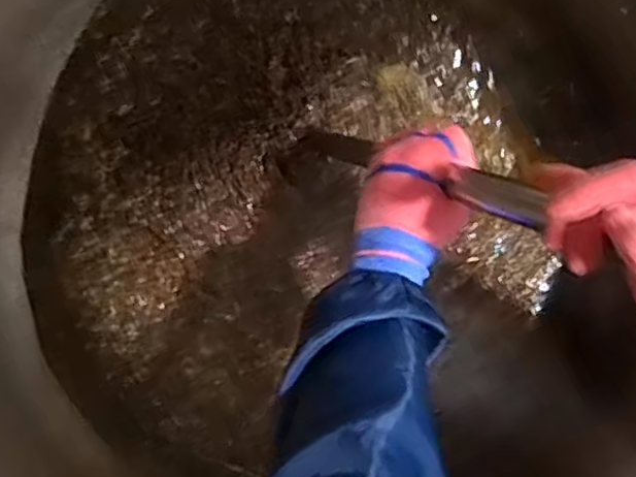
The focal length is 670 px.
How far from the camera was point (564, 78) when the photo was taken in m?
0.680

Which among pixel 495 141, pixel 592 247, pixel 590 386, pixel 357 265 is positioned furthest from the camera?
pixel 495 141

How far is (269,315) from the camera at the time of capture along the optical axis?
69.0 cm

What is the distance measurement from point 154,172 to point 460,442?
1.336ft

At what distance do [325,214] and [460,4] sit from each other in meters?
0.283

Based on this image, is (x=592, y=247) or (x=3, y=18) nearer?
(x=592, y=247)

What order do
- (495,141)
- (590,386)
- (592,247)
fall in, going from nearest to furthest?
(592,247) → (590,386) → (495,141)

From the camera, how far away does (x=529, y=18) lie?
2.245 feet

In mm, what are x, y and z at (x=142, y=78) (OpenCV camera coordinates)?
(-173, -162, 701)

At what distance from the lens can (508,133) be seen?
731 mm

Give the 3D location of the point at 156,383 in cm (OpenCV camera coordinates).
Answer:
(-15.3, 14.0, 67.9)

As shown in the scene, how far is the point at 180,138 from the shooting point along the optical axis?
69.0cm

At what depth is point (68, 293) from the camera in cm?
68.9

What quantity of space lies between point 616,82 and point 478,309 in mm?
269

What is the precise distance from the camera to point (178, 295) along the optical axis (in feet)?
2.267

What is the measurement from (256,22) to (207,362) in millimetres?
347

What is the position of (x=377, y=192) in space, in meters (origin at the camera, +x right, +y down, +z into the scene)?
(0.045, -0.033, 0.474)

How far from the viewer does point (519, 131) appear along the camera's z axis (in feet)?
2.387

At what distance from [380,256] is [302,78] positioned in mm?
297

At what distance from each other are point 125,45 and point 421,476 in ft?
1.753

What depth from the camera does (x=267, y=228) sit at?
69.3cm

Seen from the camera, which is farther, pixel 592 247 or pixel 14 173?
pixel 14 173
